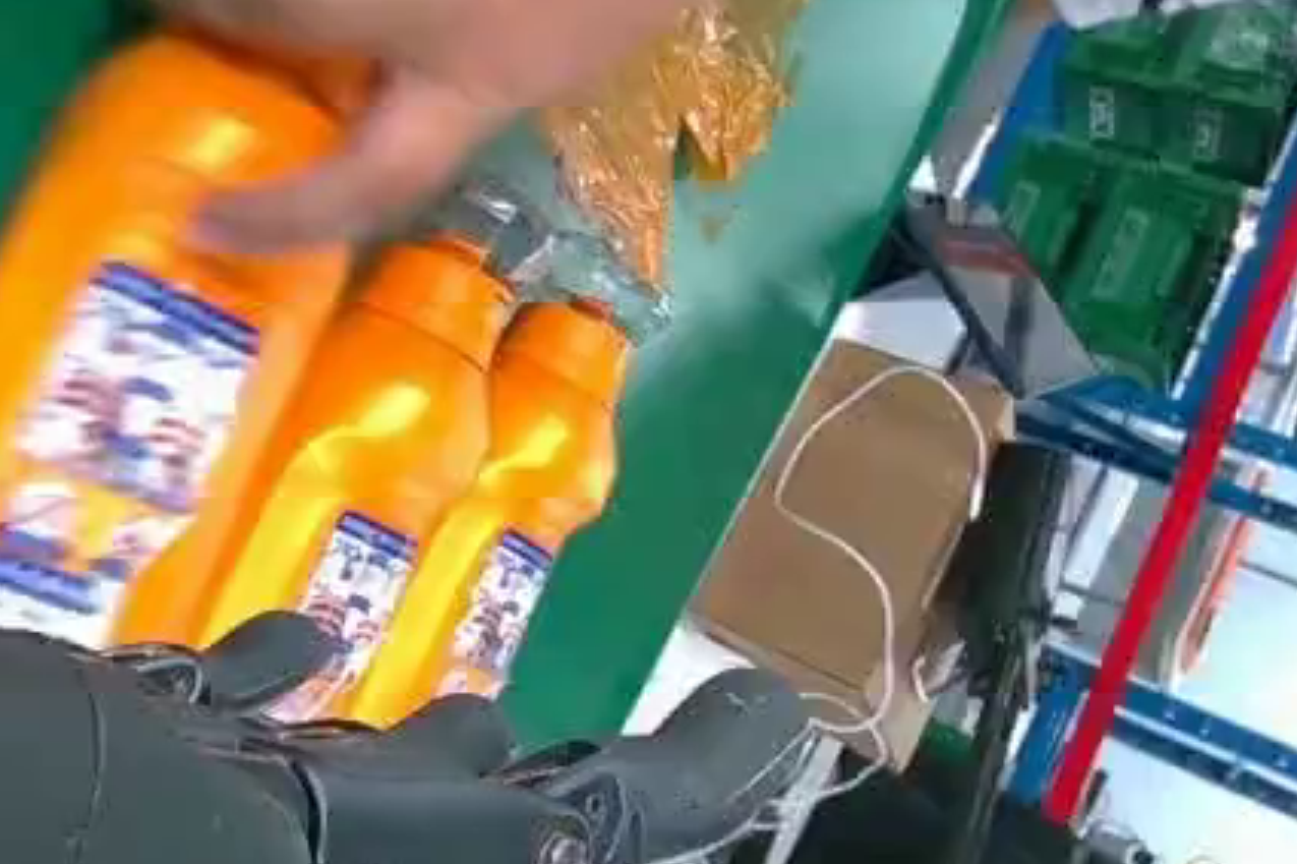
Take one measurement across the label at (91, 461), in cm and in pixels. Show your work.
Real size ~ 4.8 cm
Opposite edges: (19, 430), (193, 506)
Size in the image = sqrt((193 - 19)**2 + (506 - 430)**2) = 190 px
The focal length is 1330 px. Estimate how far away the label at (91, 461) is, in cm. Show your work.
Distance from the camera = focal length * real size / size in the image = 1330 * 4.8 / 190 = 33.6 cm
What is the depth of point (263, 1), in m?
0.308
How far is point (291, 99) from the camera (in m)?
0.340
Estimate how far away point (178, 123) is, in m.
0.327
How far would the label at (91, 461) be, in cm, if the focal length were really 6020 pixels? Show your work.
Distance from the camera = focal length * real size / size in the image = 6020 * 4.8 / 190 = 152.1 cm
